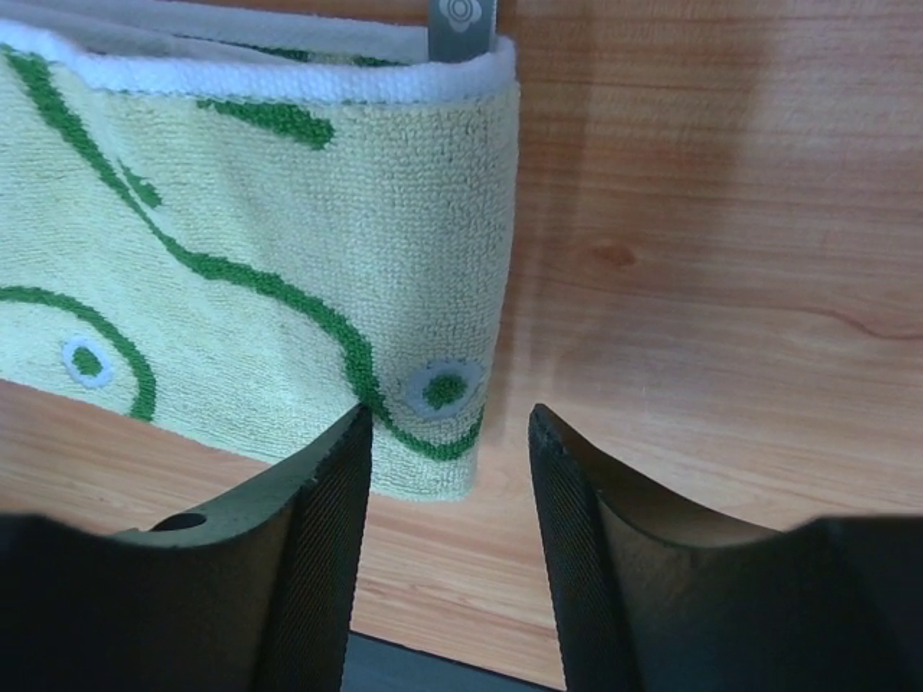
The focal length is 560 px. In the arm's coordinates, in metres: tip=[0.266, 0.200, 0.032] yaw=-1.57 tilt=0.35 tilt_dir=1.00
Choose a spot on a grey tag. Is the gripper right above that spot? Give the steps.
Grey tag: pixel (463, 25)
Where the gripper would land: (451, 419)
Gap right in the image ≈ 0.000 m
Gap up in the image ≈ 0.092 m
Image right, in the arm's axes = (cos(yaw), sin(yaw)) = (cos(-1.57), sin(-1.57)) = (0.001, -1.000)
Image up, in the arm's axes = (-sin(yaw), cos(yaw)) = (1.000, 0.001)
Move = gap right · image right + gap up · image up = 0.000 · (0.001, -1.000) + 0.092 · (1.000, 0.001) = (0.092, 0.000) m
New position = tip + move = (0.266, 0.200) + (0.092, 0.000) = (0.358, 0.200) m
Length of the move = √(0.092² + 0.000²) = 0.092 m
Lined up (within 0.02 m)? 0.092 ≥ 0.02, so no
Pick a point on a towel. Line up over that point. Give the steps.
Towel: pixel (257, 202)
Where the gripper would land: (451, 419)
Gap right in the image ≈ -0.036 m
Gap up in the image ≈ 0.063 m
Image right, in the arm's axes = (cos(yaw), sin(yaw)) = (cos(-1.57), sin(-1.57)) = (0.001, -1.000)
Image up, in the arm's axes = (-sin(yaw), cos(yaw)) = (1.000, 0.001)
Move = gap right · image right + gap up · image up = -0.036 · (0.001, -1.000) + 0.063 · (1.000, 0.001) = (0.063, 0.036) m
New position = tip + move = (0.266, 0.200) + (0.063, 0.036) = (0.329, 0.236) m
Length of the move = √(0.063² + 0.036²) = 0.073 m
Lined up before moving (within 0.02 m)? 0.073 ≥ 0.02, so no
